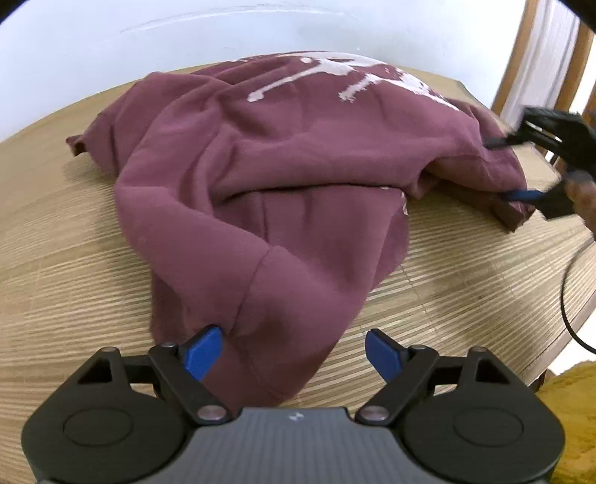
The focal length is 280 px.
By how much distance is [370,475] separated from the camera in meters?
0.039

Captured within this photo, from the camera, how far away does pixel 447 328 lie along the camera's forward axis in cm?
20.9

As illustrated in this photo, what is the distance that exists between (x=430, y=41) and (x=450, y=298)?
0.874m

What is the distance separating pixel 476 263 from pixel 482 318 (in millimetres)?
65

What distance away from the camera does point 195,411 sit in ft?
0.189

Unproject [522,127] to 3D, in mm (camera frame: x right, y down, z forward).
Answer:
(220, -129, 185)

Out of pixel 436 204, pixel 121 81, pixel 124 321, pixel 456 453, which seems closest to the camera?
pixel 456 453

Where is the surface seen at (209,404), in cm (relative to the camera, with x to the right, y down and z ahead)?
(-2.3, 3.8, 6.2)

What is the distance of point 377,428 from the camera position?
52 mm

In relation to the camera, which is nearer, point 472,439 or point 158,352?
point 472,439

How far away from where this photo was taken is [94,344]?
0.561 feet

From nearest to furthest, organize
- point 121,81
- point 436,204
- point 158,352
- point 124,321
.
point 158,352 → point 124,321 → point 436,204 → point 121,81

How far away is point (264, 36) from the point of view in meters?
0.526

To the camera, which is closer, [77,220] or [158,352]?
[158,352]

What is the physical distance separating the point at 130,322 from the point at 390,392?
197 mm

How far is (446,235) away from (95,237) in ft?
1.198

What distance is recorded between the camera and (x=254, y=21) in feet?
1.586

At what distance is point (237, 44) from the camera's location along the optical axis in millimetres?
524

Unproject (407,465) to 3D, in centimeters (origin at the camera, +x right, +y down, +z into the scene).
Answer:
(2.1, 4.0, 4.0)

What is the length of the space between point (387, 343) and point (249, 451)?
0.078 m

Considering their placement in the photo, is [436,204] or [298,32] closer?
[436,204]

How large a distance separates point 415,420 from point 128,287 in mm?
225

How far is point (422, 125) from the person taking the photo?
228mm
